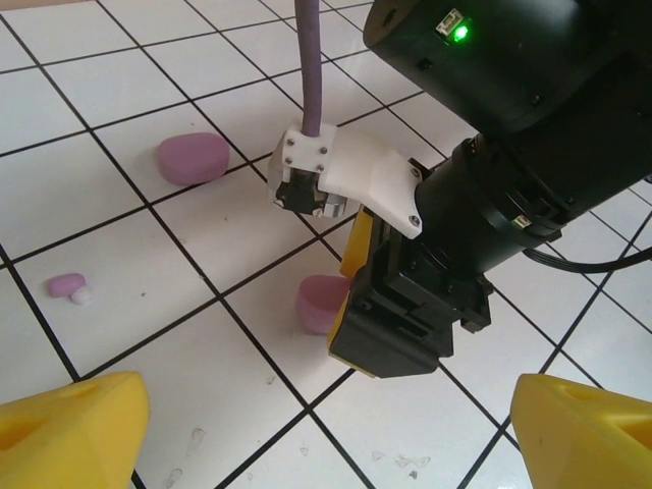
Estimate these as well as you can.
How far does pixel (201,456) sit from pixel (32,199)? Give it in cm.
22.7 cm
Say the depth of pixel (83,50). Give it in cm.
40.8 cm
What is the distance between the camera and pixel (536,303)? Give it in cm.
36.1 cm
